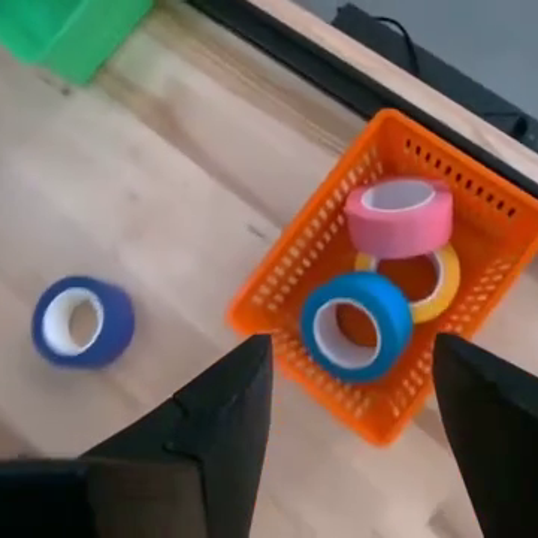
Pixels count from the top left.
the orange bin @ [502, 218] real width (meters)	0.15
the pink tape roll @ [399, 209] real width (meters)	0.06
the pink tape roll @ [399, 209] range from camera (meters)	0.26
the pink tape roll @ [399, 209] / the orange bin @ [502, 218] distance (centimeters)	6
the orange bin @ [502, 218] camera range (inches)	11
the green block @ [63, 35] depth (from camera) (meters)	0.33
